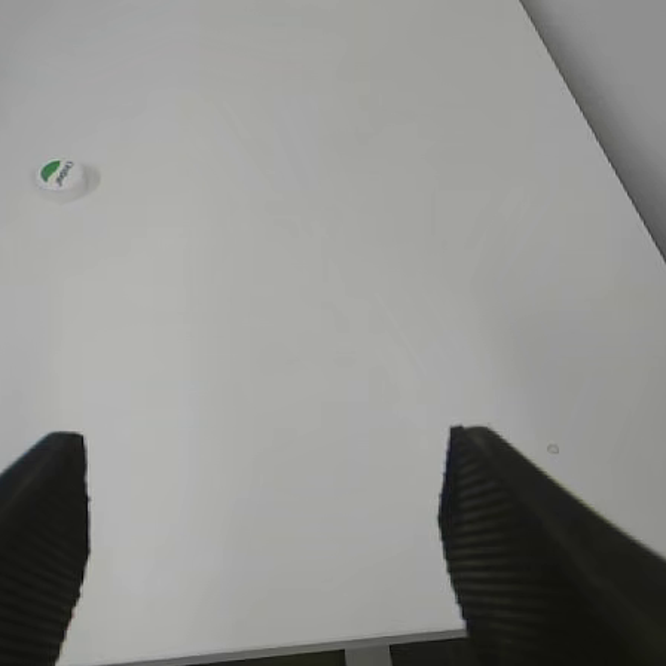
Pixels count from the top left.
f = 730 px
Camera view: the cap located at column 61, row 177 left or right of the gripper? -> Left
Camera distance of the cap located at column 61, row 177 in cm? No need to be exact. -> 44 centimetres
